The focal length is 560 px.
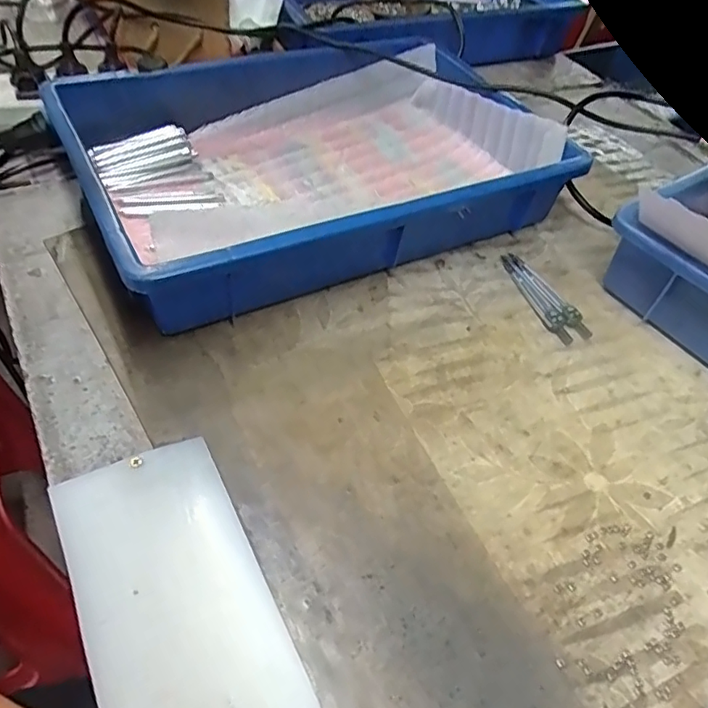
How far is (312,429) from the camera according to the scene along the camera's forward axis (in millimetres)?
390

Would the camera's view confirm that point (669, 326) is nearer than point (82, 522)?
No

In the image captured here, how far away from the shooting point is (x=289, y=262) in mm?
405

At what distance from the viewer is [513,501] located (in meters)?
0.373

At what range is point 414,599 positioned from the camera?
32.5 cm

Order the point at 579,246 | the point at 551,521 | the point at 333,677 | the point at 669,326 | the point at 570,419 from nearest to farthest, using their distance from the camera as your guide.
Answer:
the point at 333,677
the point at 551,521
the point at 570,419
the point at 669,326
the point at 579,246

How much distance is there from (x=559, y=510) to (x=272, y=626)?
0.647 ft

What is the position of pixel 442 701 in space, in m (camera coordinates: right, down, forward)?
(0.046, 0.181, 0.294)

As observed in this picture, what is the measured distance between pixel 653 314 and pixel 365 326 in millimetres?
242

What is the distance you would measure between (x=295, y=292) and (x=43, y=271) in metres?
0.199

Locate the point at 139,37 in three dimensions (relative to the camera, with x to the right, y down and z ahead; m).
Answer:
(-0.233, -0.344, 0.612)

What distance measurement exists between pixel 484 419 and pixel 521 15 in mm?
542

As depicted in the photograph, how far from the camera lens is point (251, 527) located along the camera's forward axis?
0.341 m

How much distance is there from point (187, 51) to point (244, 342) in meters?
0.405

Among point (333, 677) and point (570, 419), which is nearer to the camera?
point (333, 677)

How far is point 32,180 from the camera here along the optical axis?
1.629 feet

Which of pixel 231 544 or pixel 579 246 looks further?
pixel 579 246

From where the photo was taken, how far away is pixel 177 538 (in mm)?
321

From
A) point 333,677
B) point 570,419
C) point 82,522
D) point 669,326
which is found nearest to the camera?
point 333,677

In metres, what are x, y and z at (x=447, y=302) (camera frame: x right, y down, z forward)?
(0.080, -0.045, 0.485)

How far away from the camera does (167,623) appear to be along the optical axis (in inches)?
11.65

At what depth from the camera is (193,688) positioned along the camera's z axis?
27.8 cm

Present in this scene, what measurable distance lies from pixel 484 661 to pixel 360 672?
69 millimetres
